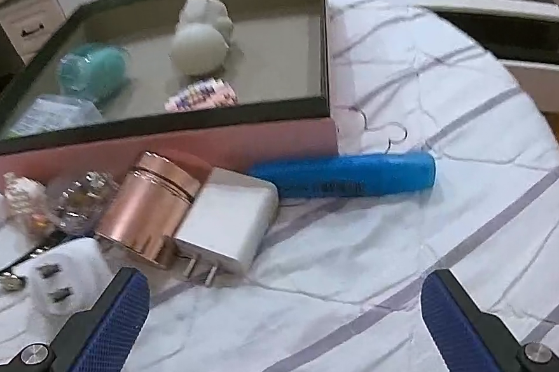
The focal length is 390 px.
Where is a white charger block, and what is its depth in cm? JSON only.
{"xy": [224, 227], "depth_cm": 19.8}
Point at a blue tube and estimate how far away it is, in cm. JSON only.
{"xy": [362, 175], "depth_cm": 20.8}
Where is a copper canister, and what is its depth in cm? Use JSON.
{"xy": [154, 198], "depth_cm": 19.7}
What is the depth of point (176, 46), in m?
0.303
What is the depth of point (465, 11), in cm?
95.1
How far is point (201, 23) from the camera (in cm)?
30.1
